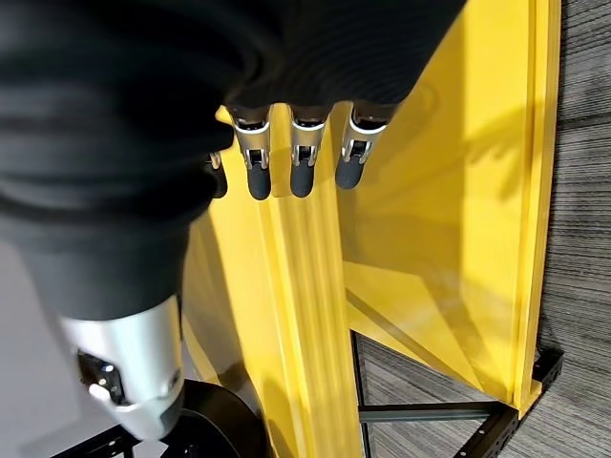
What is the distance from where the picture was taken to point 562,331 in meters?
0.499

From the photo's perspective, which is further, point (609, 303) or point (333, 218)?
point (609, 303)

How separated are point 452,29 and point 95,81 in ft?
1.497

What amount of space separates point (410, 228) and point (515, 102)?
0.690ft

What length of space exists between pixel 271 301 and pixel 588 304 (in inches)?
21.55

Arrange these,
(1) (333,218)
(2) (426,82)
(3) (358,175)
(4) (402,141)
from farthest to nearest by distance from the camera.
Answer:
(4) (402,141), (2) (426,82), (1) (333,218), (3) (358,175)

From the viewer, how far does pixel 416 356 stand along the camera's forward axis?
0.553 metres

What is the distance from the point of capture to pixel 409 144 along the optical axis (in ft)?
1.476

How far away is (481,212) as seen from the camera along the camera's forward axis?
393 mm

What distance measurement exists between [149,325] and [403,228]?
19.11 inches

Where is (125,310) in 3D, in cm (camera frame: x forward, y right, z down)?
(6.2, -3.4, 1.4)

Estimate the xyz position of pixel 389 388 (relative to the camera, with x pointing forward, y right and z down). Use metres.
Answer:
(0.878, 0.285, 0.422)

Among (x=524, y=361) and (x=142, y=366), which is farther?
(x=524, y=361)

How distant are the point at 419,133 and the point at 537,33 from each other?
157 mm

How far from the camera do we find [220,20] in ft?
0.153

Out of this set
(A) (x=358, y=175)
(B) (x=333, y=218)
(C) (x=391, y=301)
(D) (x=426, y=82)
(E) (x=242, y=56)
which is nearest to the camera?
(E) (x=242, y=56)

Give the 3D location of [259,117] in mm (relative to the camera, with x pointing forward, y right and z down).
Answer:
(112, -12, -47)

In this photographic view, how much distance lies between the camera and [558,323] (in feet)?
1.645

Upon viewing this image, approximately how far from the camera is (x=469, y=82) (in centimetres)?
36.4

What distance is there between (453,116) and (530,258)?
0.198 m

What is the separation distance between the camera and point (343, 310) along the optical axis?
0.200 m

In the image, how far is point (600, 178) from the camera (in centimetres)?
41.2

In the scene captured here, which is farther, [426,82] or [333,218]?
[426,82]
